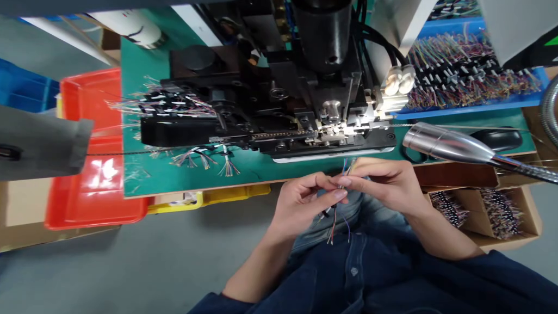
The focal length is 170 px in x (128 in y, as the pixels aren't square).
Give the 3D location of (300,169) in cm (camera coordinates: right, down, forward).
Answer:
(4.1, 3.3, 33.5)

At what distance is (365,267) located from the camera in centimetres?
25.6

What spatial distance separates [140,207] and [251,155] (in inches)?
17.43

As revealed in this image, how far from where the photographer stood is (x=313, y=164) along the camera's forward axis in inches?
12.94

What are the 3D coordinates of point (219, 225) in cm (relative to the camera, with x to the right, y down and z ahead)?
(-34.4, 55.3, 116.8)

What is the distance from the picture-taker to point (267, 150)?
0.28 metres

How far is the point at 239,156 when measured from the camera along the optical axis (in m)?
0.38

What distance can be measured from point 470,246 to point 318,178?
1.005 ft

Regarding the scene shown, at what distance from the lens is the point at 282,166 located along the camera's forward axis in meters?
0.35

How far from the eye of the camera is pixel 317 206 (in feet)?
0.68

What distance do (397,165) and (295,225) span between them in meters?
0.16

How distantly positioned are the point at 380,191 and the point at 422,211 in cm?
7.9

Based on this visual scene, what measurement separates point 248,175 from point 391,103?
29.2 cm

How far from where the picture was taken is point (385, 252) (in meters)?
0.26

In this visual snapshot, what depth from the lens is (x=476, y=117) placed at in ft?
0.82

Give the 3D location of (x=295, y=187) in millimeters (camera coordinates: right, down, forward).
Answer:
(22, 56, 239)

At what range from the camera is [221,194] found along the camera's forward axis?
0.70 metres
